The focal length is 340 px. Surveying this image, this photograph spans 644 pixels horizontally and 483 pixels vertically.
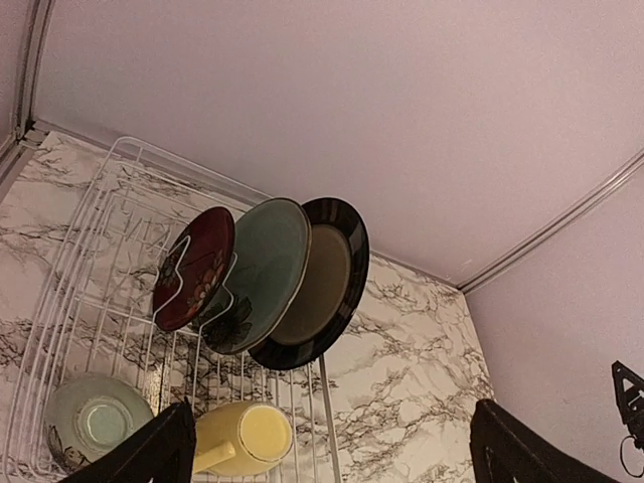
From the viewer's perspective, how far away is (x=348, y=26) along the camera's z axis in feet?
1.339

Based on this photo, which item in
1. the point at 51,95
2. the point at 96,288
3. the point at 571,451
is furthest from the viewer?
the point at 571,451

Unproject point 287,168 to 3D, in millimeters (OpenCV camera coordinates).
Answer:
(-75, -143, 598)

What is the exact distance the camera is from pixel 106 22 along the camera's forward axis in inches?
13.14

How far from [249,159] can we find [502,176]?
0.530 meters

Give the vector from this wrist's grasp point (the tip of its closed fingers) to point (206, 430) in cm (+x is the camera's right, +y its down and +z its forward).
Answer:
(-11.7, 12.1, 18.6)

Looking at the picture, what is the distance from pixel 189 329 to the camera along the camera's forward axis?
1.340ft

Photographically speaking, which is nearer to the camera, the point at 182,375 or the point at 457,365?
the point at 182,375

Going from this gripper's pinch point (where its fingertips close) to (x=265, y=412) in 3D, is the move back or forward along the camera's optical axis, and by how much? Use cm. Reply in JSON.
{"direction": "forward", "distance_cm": 18.4}

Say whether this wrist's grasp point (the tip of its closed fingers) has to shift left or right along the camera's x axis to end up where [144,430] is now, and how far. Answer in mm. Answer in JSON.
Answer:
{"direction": "left", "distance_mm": 50}

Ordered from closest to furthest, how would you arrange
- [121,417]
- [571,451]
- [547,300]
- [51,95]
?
[121,417] < [51,95] < [571,451] < [547,300]

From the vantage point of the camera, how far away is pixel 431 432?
1.867ft

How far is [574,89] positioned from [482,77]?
0.222 m

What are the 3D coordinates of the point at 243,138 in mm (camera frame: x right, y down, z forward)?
(-143, -183, 536)

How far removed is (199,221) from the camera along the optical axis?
389mm

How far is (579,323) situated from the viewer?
0.701m

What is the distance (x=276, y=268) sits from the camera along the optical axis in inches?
14.04

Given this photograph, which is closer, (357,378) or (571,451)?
(357,378)

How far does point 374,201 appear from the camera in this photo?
692 mm

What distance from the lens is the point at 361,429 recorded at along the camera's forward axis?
1.583 feet

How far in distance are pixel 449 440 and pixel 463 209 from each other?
50.9 centimetres

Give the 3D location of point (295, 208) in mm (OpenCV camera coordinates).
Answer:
(-37, -43, 373)

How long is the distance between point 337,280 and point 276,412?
153 mm

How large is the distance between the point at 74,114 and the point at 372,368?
0.685 m

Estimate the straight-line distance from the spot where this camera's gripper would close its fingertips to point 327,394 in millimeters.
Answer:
421

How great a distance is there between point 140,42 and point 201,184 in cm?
26.9

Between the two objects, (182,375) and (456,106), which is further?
(456,106)
